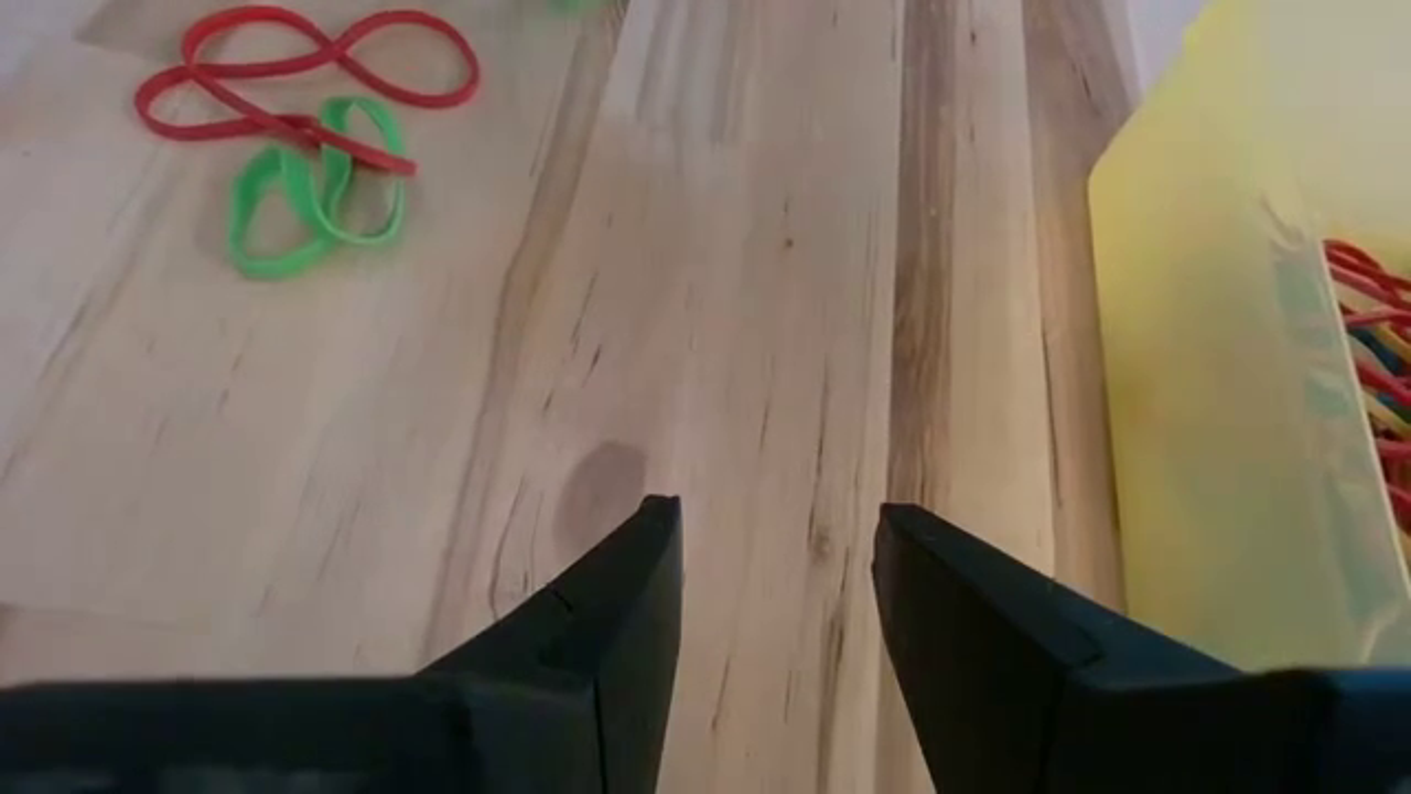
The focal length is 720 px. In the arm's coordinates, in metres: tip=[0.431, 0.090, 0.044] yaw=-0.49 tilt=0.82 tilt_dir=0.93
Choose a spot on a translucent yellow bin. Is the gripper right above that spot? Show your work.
Translucent yellow bin: pixel (1257, 162)
Where the gripper would land: (731, 584)
Offset right in the picture ~ 0.105 m
Offset up in the picture ~ 0.081 m
Picture right, in the arm's axes = (cos(yaw), sin(yaw)) = (cos(-0.49), sin(-0.49)) = (0.882, -0.471)
Picture up, in the arm's axes = (-sin(yaw), cos(yaw)) = (0.471, 0.882)
Move = offset right * picture right + offset up * picture up = 0.105 * (0.882, -0.471) + 0.081 * (0.471, 0.882) = (0.131, 0.022) m
Goal = tip + move = (0.431, 0.090) + (0.131, 0.022) = (0.562, 0.112) m
Length of the move = sqrt(0.131**2 + 0.022**2) = 0.133 m
Lined up (within 0.02 m)? 0.133 >= 0.02, so no
